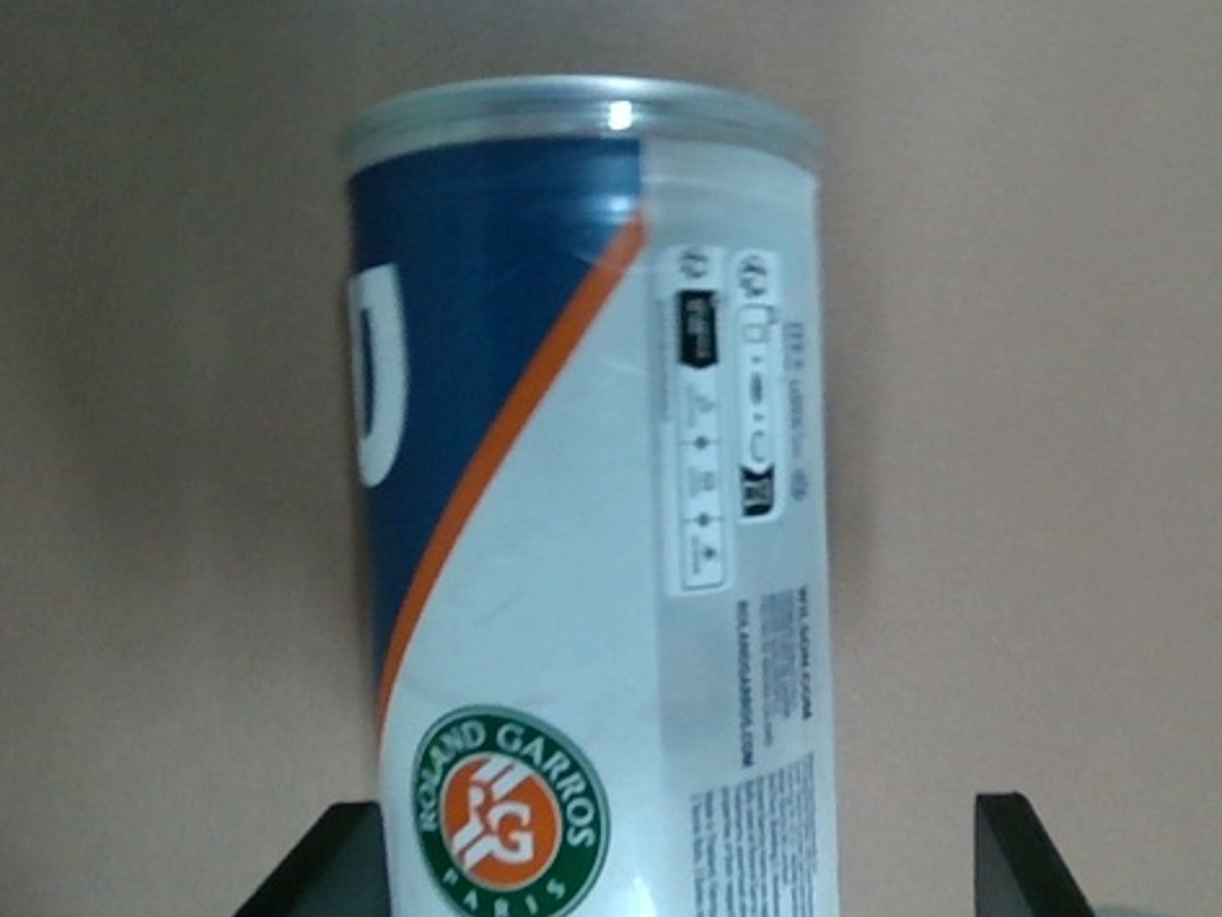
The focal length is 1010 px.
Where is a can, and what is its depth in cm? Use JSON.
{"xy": [591, 338], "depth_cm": 13.2}
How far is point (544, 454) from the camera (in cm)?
13.2
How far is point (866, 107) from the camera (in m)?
0.209
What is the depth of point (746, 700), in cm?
14.3
